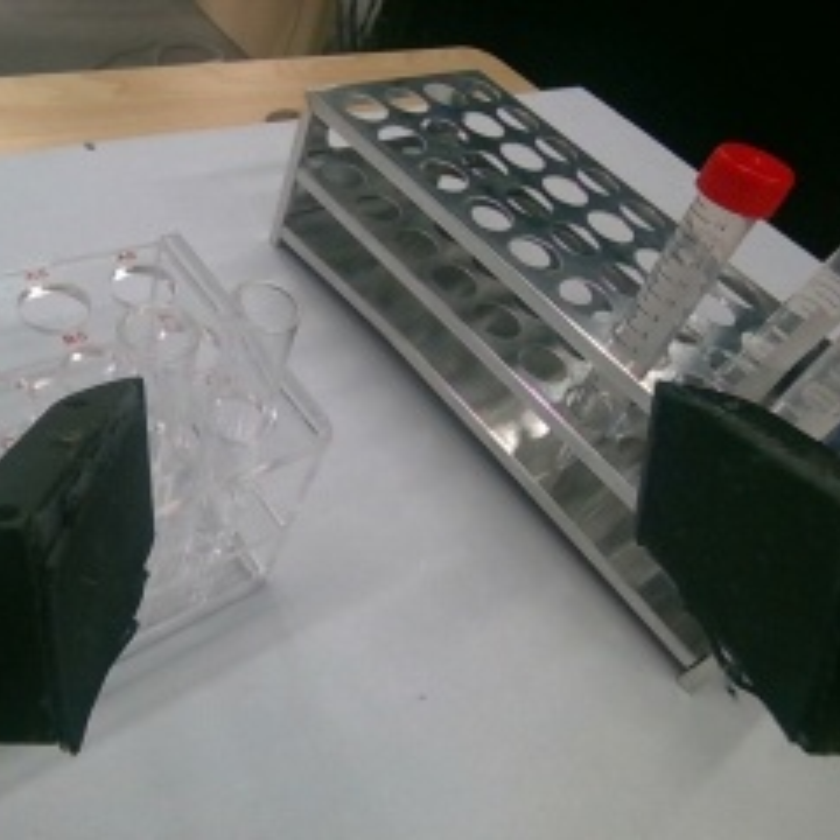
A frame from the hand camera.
<question>The red cap near <743, 183> width?</question>
<answer>20 millimetres</answer>
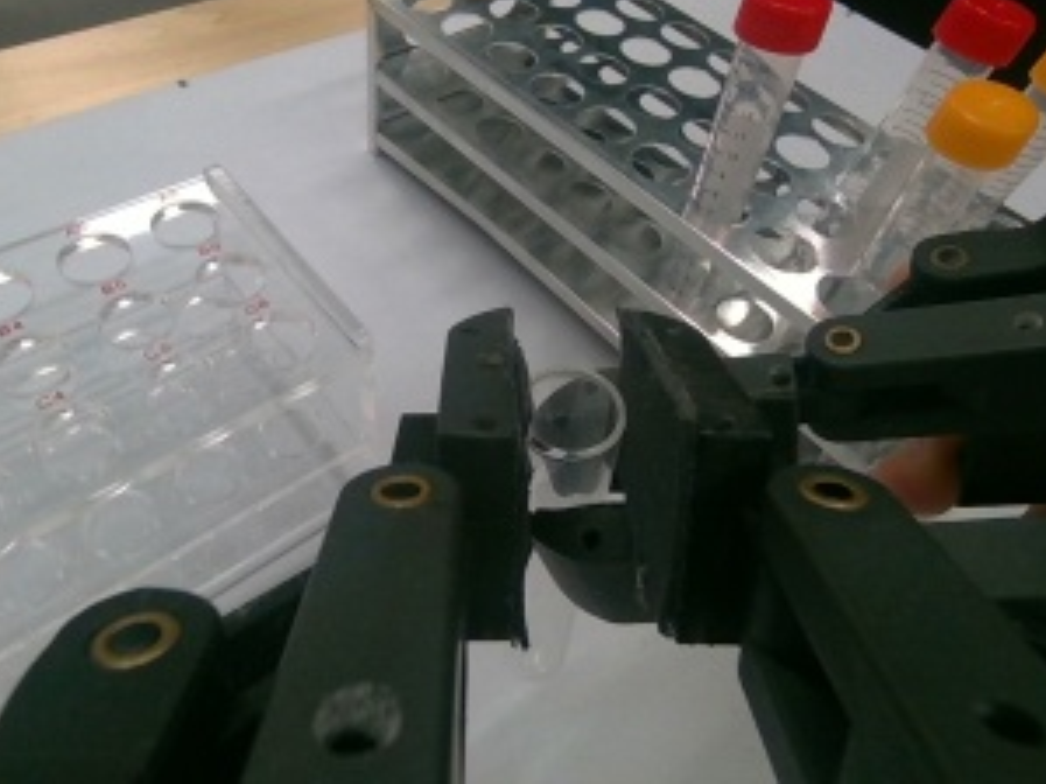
<question>The orange cap near <981, 127> width?</question>
<answer>20 millimetres</answer>
